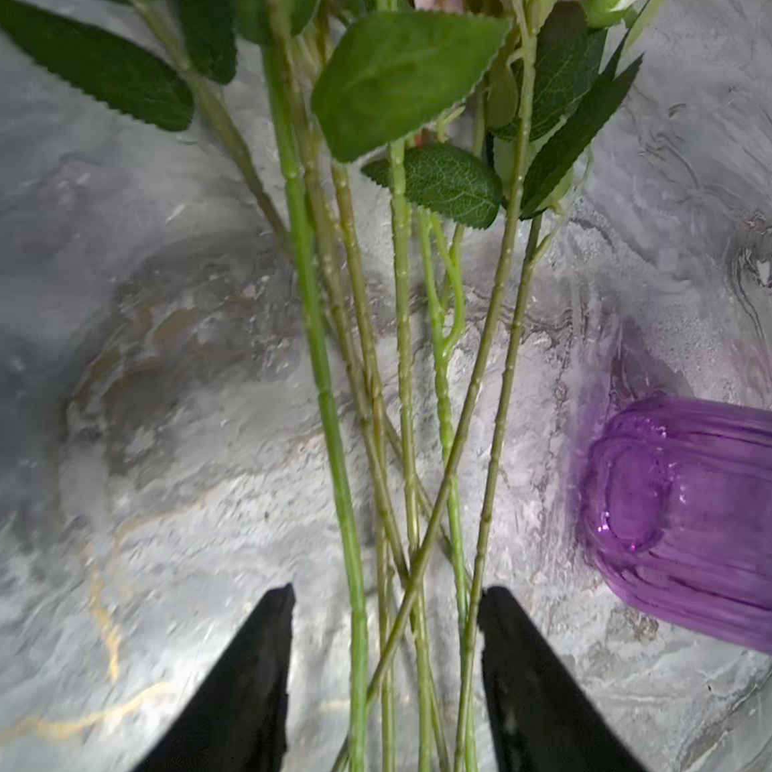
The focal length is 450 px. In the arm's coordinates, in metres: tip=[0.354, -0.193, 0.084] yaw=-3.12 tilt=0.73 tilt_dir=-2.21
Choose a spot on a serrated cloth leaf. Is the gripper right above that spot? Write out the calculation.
Serrated cloth leaf: pixel (108, 67)
Spot straight below the gripper: (284, 544)
Gap right in the image ≈ -0.058 m
Gap up in the image ≈ 0.132 m
Image right, in the arm's axes = (cos(yaw), sin(yaw)) = (cos(-3.12), sin(-3.12)) = (-1.000, -0.022)
Image up, in the arm's axes = (-sin(yaw), cos(yaw)) = (0.022, -1.000)
Move = gap right × image right + gap up × image up = -0.058 × (-1.000, -0.022) + 0.132 × (0.022, -1.000) = (0.061, -0.131) m
Goal = tip + move = (0.354, -0.193) + (0.061, -0.131) = (0.415, -0.324) m
Distance to move = √(0.061² + (-0.131)²) = 0.145 m
Lined up (within 0.02 m)? 0.145 ≥ 0.02, so no
